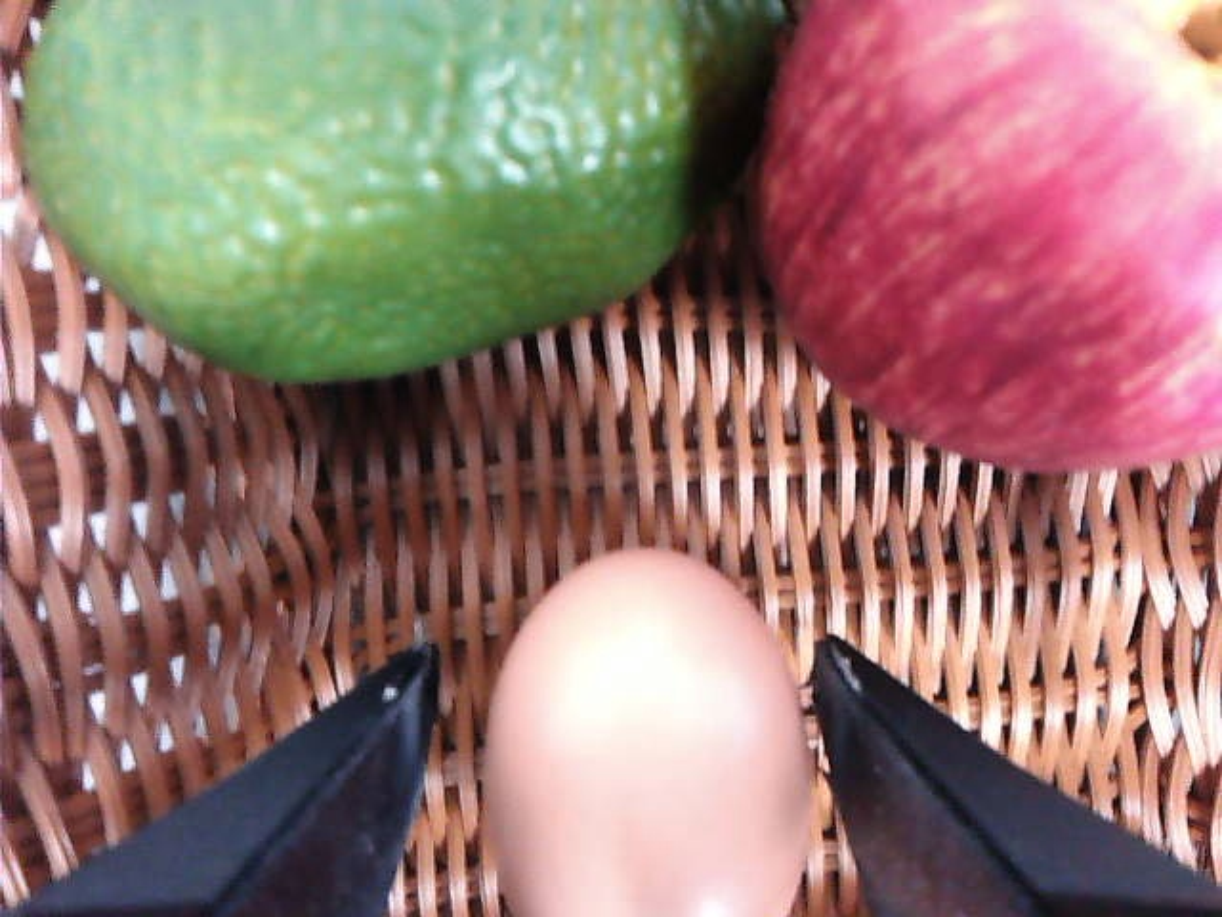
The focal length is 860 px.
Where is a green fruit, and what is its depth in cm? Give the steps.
Location: (329, 190)
Opposite edges: (37, 190), (724, 190)
Size in the image = 724 - 37 = 687 px
Actual size ~ 7.3 cm
Depth = focal length * actual size / size in the image = 860 * 7.3 / 687 = 9.1 cm
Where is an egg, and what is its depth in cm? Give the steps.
Location: (646, 755)
Opposite edges: (487, 733), (804, 733)
Size in the image = 804 - 487 = 317 px
Actual size ~ 4.0 cm
Depth = focal length * actual size / size in the image = 860 * 4.0 / 317 = 10.9 cm
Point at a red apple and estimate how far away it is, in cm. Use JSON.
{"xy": [990, 176], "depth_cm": 6.9}
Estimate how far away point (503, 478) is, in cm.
13.6
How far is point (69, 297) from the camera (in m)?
0.103
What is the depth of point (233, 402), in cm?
12.5
